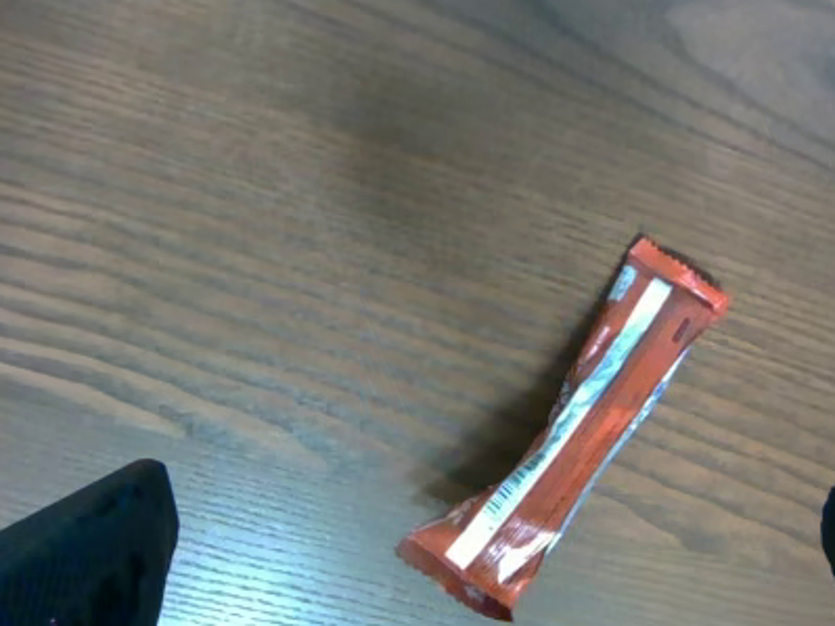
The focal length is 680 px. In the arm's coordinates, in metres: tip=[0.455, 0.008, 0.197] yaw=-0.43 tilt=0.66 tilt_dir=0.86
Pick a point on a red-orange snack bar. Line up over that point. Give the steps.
Red-orange snack bar: pixel (478, 549)
Going straight down, the gripper lands at: (396, 414)
Offset right in the picture ~ 0.030 m
Offset up in the picture ~ -0.049 m
Picture right, in the arm's axes = (cos(yaw), sin(yaw)) = (cos(-0.43), sin(-0.43)) = (0.909, -0.417)
Picture up, in the arm's axes = (-sin(yaw), cos(yaw)) = (0.417, 0.909)
Move = offset right * picture right + offset up * picture up = 0.030 * (0.909, -0.417) + (-0.049) * (0.417, 0.909) = (0.007, -0.057) m
Target = tip + move = (0.455, 0.008) + (0.007, -0.057) = (0.462, -0.049) m
Distance to move = sqrt(0.007**2 + (-0.057)**2) = 0.057 m
Lined up before moving (within 0.02 m)? 0.057 >= 0.02, so no
